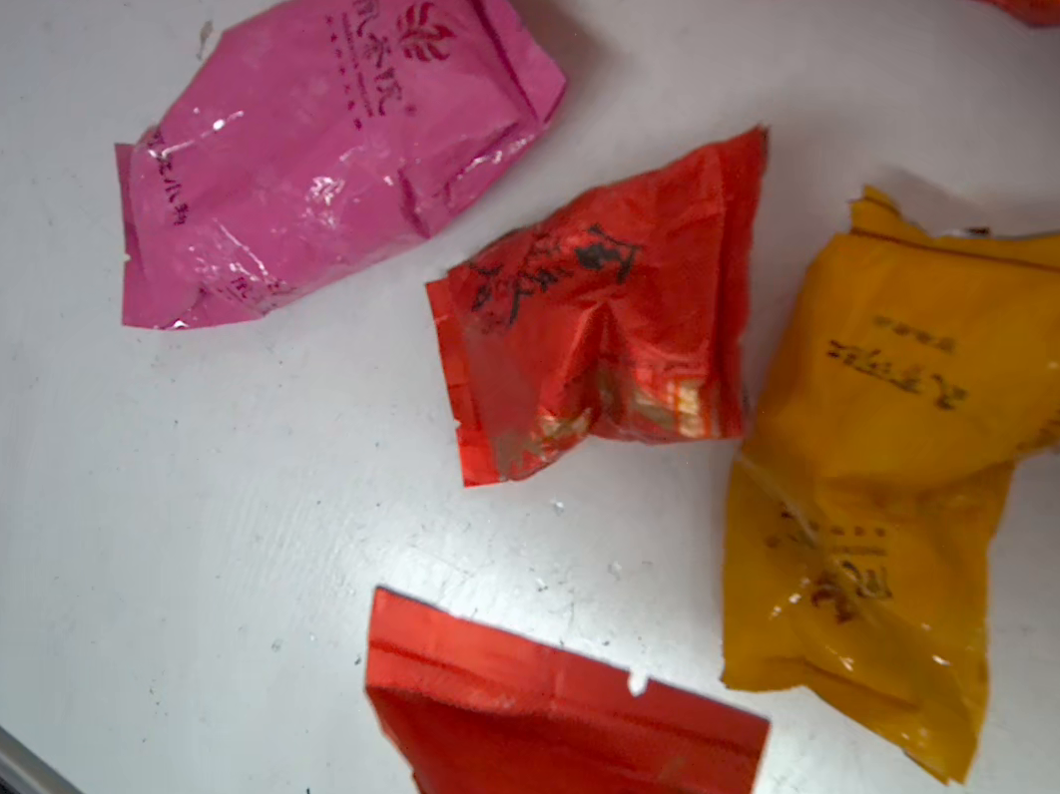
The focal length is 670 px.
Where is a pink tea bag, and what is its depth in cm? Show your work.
Pixel: (358, 109)
Edges: (125, 232), (530, 36)
Span in the image = √((530 − 125)² + (232 − 36)²) = 450 px
Physical span ≈ 11.9 cm
Distance = focal length × physical span ÷ span in the image = 670 × 11.9 ÷ 450 = 17.7 cm
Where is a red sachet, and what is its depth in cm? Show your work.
Pixel: (592, 317)
Edges: (592, 191), (641, 441)
Span in the image = √((641 − 592)² + (441 − 191)²) = 255 px
Physical span ≈ 5.2 cm
Distance = focal length × physical span ÷ span in the image = 670 × 5.2 ÷ 255 = 13.7 cm
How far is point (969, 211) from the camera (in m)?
0.159
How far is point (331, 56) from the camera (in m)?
0.163
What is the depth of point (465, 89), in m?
0.158
